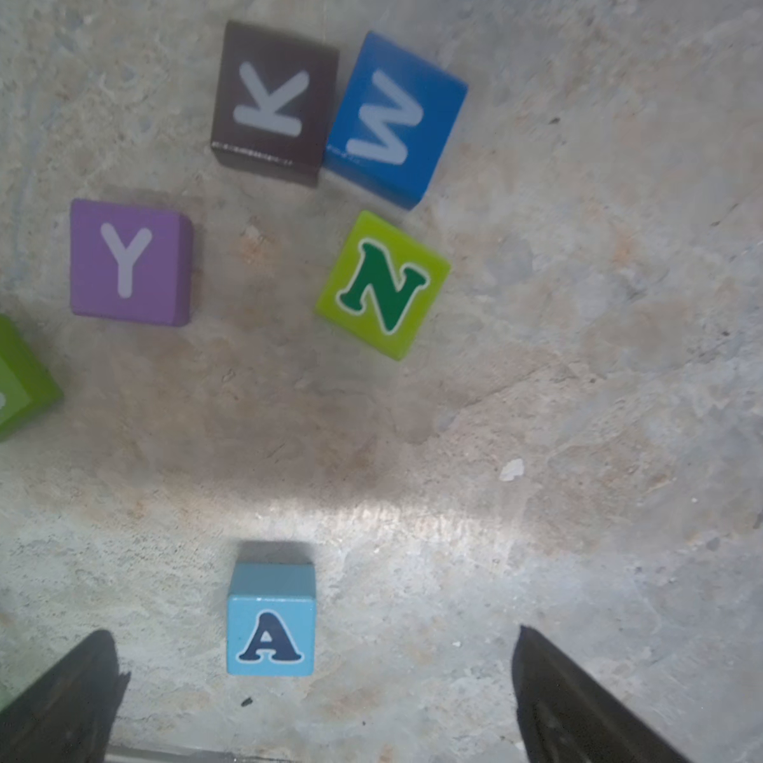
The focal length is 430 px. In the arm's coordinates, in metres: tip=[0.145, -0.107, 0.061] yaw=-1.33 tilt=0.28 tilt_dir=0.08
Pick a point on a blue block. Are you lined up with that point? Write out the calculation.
Blue block: at (401, 104)
Where the gripper would land: (314, 520)
Error right in the picture ~ 0.022 m
Error up in the picture ~ 0.116 m
Picture right, in the arm's axes = (cos(yaw), sin(yaw)) = (cos(-1.33), sin(-1.33)) = (0.238, -0.971)
Picture up, in the arm's axes = (-sin(yaw), cos(yaw)) = (0.971, 0.238)
Move = error right * picture right + error up * picture up = 0.022 * (0.238, -0.971) + 0.116 * (0.971, 0.238) = (0.118, 0.006) m
Goal = tip + move = (0.145, -0.107) + (0.118, 0.006) = (0.263, -0.101) m
Distance to move = sqrt(0.118**2 + 0.006**2) = 0.118 m
Lined up (within 0.02 m)? 0.118 >= 0.02, so no
